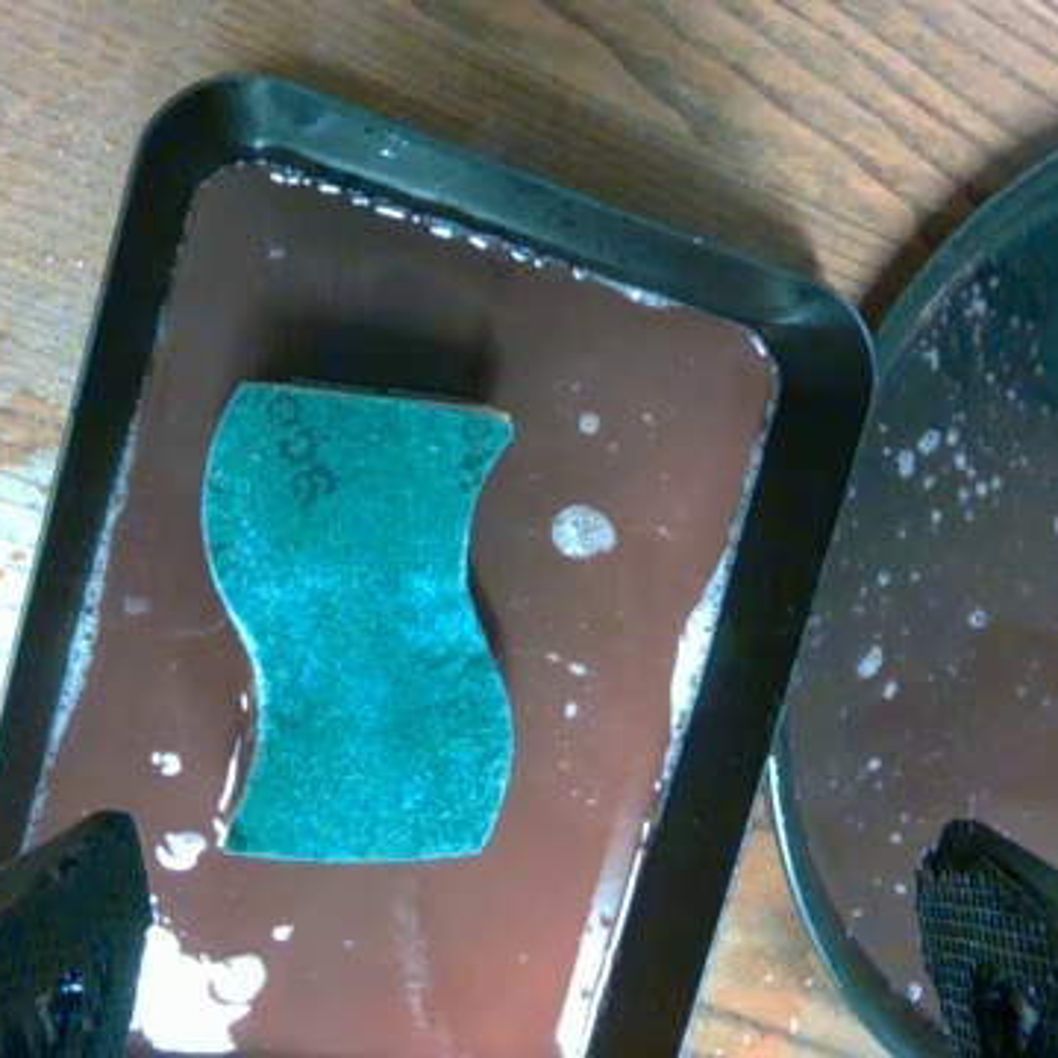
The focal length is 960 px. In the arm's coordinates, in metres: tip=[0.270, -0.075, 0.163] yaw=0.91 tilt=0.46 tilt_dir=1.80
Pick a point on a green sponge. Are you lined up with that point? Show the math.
Green sponge: at (360, 624)
Going straight down, the gripper lands at: (350, 612)
Error right in the picture: about 0.002 m
Error up in the picture: about -0.003 m
Picture right, in the arm's axes = (cos(yaw), sin(yaw)) = (cos(0.91), sin(0.91)) = (0.614, 0.790)
Picture up, in the arm's axes = (-sin(yaw), cos(yaw)) = (-0.790, 0.614)
Move = error right * picture right + error up * picture up = 0.002 * (0.614, 0.790) + (-0.003) * (-0.790, 0.614) = (0.004, 0.000) m
Goal = tip + move = (0.270, -0.075) + (0.004, 0.000) = (0.274, -0.075) m
Length of the move = sqrt(0.004^2 + 0.000^2) = 0.004 m
Lined up (within 0.02 m)? 0.004 < 0.02, so yes
